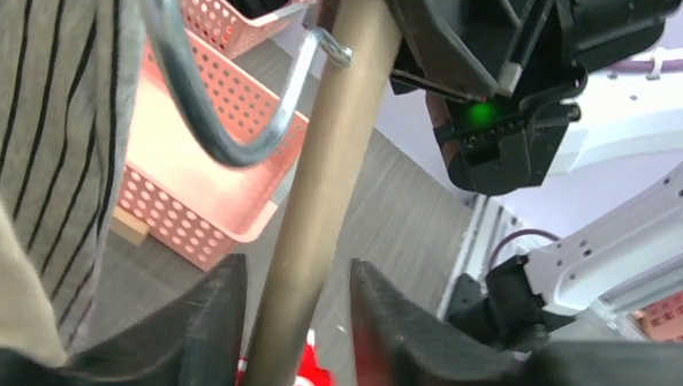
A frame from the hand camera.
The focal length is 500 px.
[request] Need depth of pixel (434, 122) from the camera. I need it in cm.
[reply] 32
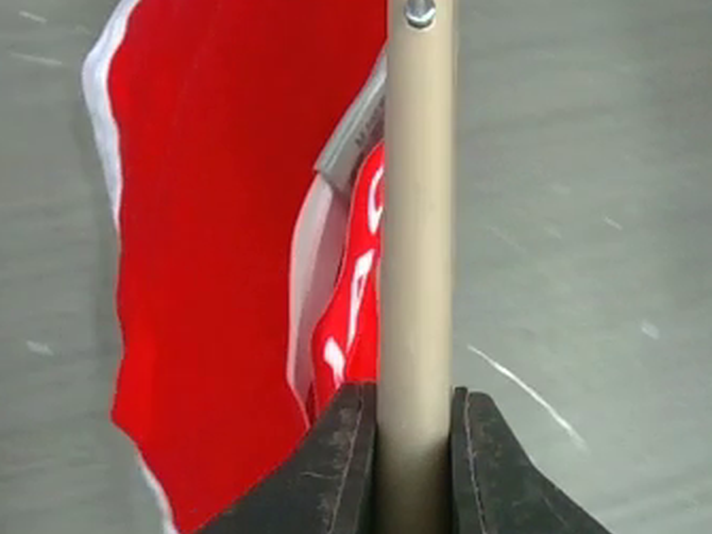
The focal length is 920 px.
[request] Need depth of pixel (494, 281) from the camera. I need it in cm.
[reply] 46
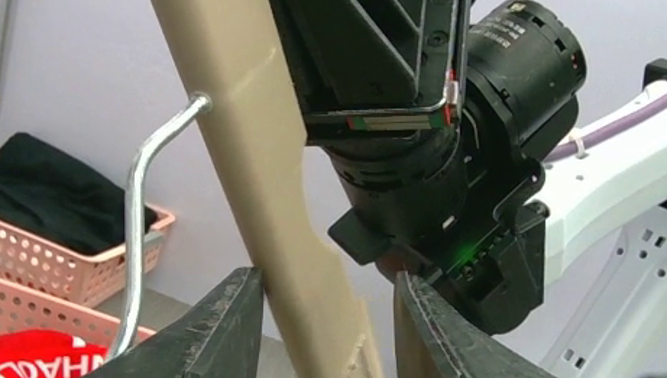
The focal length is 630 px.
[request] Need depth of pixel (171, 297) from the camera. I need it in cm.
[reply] 82
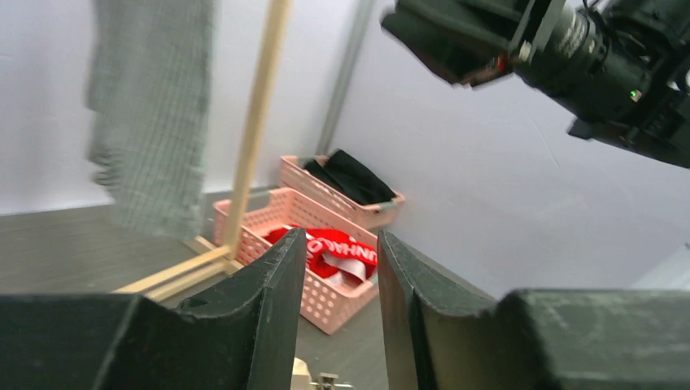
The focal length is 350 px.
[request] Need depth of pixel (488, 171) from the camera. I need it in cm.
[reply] 81
